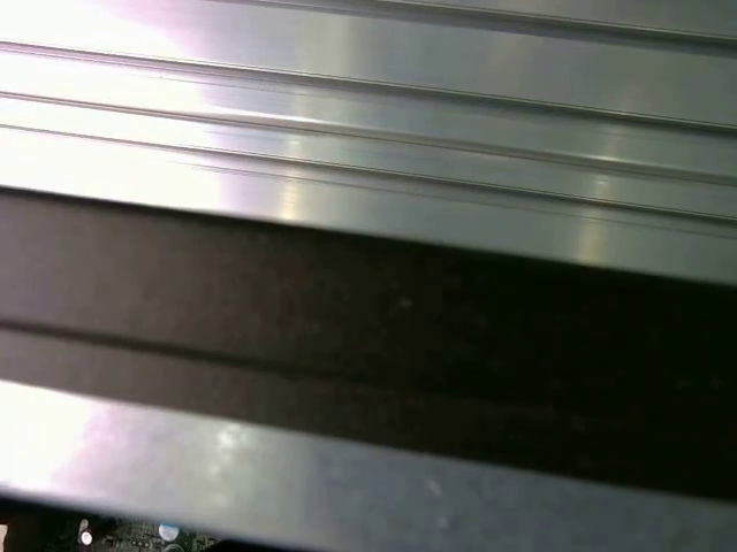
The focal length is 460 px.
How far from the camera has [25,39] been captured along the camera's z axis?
8.25 inches

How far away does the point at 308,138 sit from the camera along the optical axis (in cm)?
20.0

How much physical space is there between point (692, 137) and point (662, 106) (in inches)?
0.70

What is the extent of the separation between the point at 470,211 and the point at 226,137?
0.372 feet

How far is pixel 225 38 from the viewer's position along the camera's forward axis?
0.657 feet

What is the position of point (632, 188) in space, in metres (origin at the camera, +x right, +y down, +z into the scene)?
(0.112, -0.040, 0.191)

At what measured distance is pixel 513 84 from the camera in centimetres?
18.9

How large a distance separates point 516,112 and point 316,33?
3.64 inches

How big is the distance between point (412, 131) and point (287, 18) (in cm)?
7.5

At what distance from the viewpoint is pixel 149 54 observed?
204 millimetres

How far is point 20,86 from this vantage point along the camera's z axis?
212mm

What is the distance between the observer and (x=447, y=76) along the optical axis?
19.2 cm

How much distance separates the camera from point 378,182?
7.92 inches

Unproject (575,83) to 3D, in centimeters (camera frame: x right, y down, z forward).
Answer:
(8.6, -8.3, 18.7)

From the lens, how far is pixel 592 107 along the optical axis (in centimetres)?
18.7

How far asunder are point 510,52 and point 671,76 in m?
0.07

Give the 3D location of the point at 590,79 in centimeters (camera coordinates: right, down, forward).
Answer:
(9.2, -8.4, 18.7)

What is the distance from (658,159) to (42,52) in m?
0.28

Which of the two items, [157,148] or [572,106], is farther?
[157,148]
